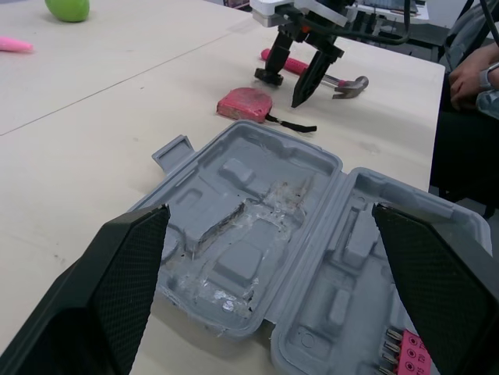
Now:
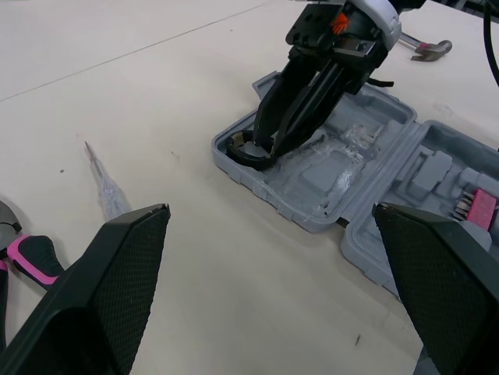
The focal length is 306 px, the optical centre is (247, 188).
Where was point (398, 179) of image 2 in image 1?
[329, 248]
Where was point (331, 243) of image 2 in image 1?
[260, 349]
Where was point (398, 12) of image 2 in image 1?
moved
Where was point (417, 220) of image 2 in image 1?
on the gripper
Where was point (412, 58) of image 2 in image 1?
[333, 97]
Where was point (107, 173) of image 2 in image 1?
out of view
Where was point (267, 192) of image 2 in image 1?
[172, 302]
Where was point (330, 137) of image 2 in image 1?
[251, 203]
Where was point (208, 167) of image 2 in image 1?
hidden
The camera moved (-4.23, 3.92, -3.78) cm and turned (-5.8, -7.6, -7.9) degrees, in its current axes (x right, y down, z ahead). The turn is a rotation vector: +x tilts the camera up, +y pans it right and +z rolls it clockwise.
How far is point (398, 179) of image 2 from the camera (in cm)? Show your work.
In image 1: (329, 248)
Lens distortion: small
Corrected for the turn = (329, 248) rotated by (5.8, 7.6, 7.9) degrees = (365, 232)
Shift in y = 232 - 179 = 53 px
Pixels from centre = 232 - 188 = 44 px
Depth = (focal length · move down - pixels from centre · move ahead) / shift = (306 · 3.92 - 44 · (-3.78)) / 53 = (1199.52 - (-166.32)) / 53 = 1365.84 / 53 = 25.8 cm
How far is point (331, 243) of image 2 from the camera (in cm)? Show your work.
In image 1: (260, 349)
Lens distortion: small
Corrected for the turn = (260, 349) rotated by (5.8, 7.6, 7.9) degrees = (280, 316)
Shift in y = 316 - 243 = 73 px
Pixels from centre = 316 - 188 = 128 px
Depth = (focal length · move down - pixels from centre · move ahead) / shift = (306 · 3.92 - 128 · (-3.78)) / 73 = (1199.52 - (-483.84)) / 73 = 1683.36 / 73 = 23.1 cm
